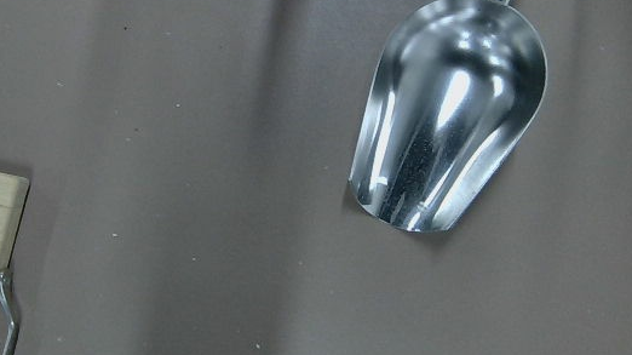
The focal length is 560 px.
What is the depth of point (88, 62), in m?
0.395
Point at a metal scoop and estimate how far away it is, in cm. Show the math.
Location: (458, 85)
Edge pixels: (424, 7), (543, 87)
Size in the image = sqrt((543 - 424)**2 + (87 - 7)**2) = 143 px
True size ~ 8.5 cm
Distance = focal length * true size / size in the image = 560 * 8.5 / 143 = 33.3 cm
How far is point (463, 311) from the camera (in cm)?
35.4
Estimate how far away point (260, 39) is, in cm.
39.0
